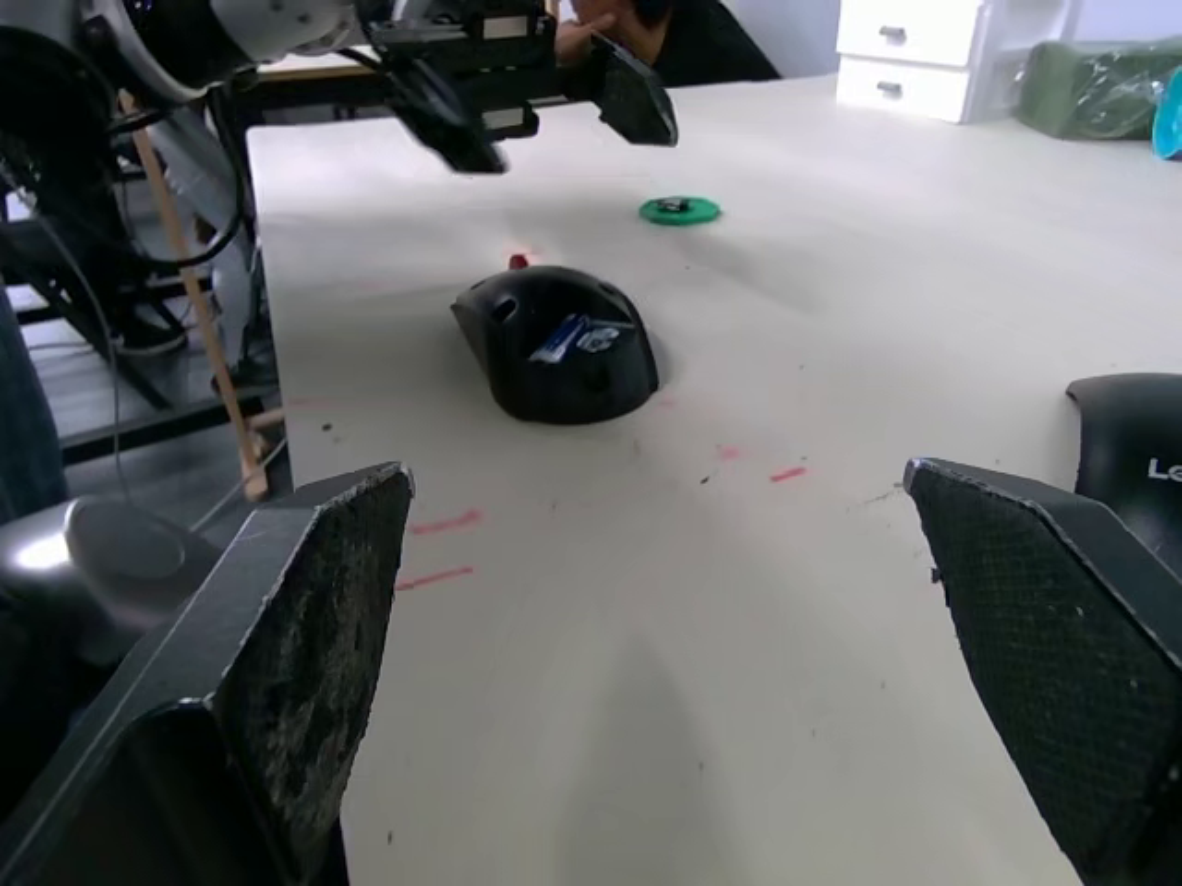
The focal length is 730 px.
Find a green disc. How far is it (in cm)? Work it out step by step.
Pixel: (682, 211)
Opposite edges: (639, 211), (721, 211)
Span in the image = 721 − 639 = 82 px
Real span ≈ 5.1 cm
Depth = focal length × real span / span in the image = 730 × 5.1 / 82 = 45.4 cm
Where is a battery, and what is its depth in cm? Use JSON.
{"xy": [562, 346], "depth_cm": 24.8}
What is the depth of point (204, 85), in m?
0.339
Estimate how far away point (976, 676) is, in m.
0.087
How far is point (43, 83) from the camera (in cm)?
31.3
